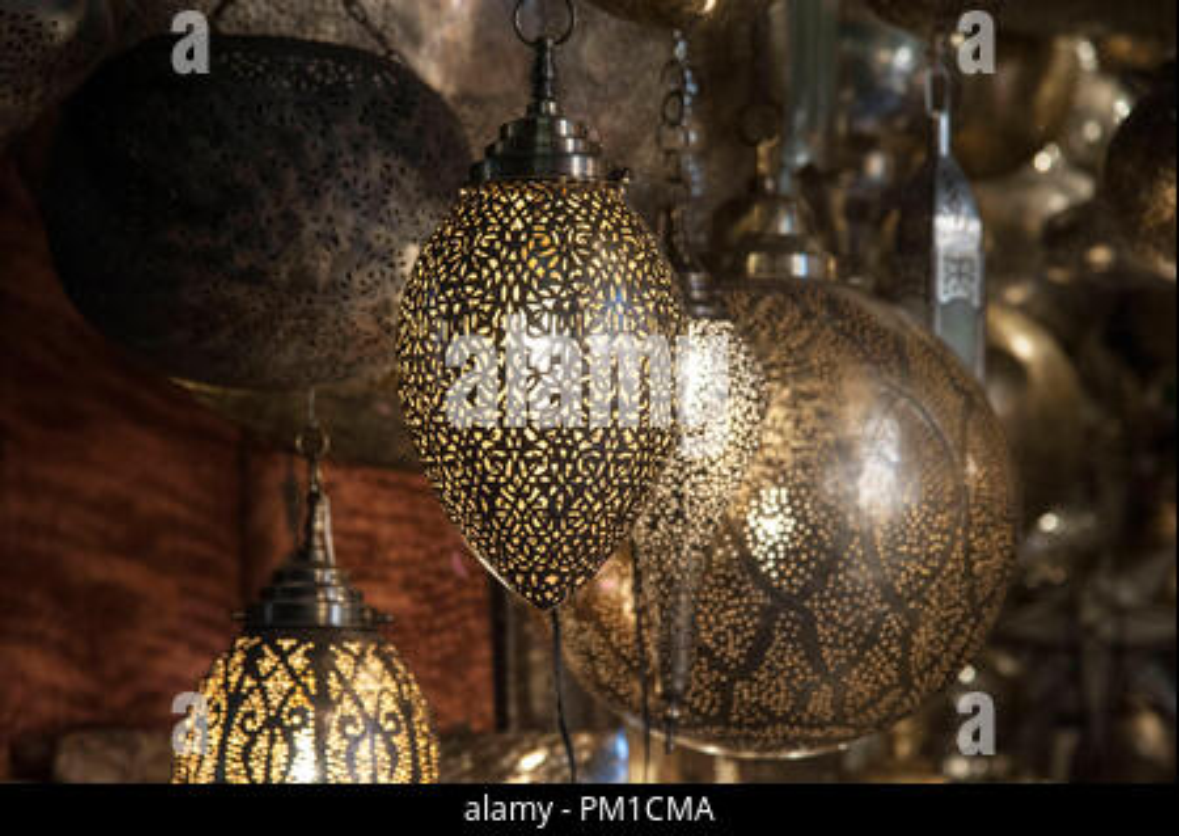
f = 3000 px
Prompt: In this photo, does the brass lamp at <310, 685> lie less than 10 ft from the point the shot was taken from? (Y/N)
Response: Y

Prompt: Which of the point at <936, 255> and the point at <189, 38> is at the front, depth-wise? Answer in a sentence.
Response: Pretty sure it's the point at <189, 38>.

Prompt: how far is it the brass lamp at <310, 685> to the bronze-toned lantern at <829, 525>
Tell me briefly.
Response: Just about 1.5 ft.

